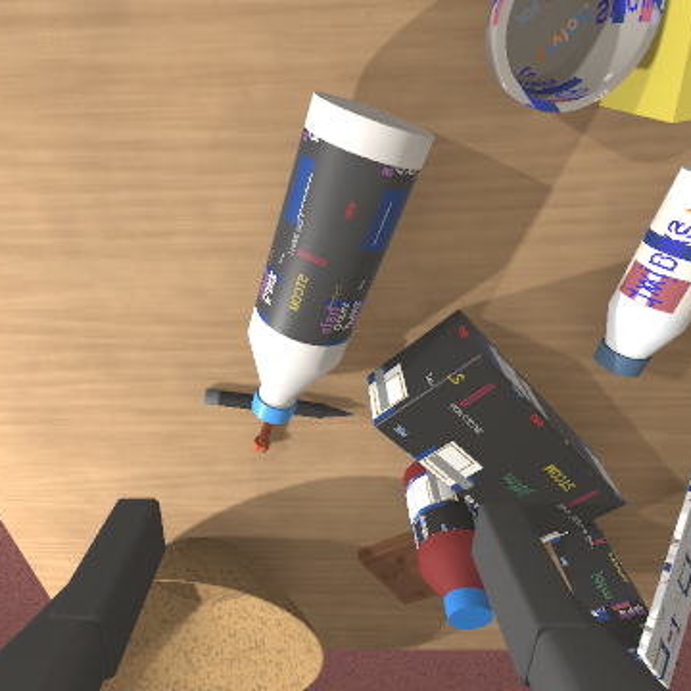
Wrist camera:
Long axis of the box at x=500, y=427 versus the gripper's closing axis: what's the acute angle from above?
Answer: 45 degrees
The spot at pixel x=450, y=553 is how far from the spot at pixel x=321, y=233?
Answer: 24.3 cm
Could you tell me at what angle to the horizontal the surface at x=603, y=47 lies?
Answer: 77 degrees
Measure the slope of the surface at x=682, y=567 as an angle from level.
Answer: 47 degrees
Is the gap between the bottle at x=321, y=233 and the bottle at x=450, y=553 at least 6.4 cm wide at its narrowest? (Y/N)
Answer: Y
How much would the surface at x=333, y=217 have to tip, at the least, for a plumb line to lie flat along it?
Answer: 77 degrees
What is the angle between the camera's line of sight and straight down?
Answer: 34 degrees
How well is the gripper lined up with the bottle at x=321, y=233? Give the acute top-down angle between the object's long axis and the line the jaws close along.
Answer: 73 degrees
